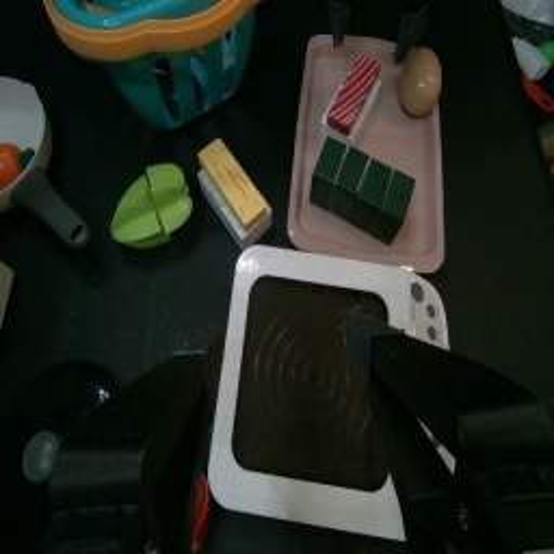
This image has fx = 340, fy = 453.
For the yellow block versus the white scale, closer to the camera is the white scale.
A grasp on the yellow block requires a jaw opening of about four centimetres.
The distance between the camera and the bowl comes out to thirty-six centimetres.
The distance of the bowl at (18, 141) from the yellow block at (232, 189) is about twenty-five centimetres.
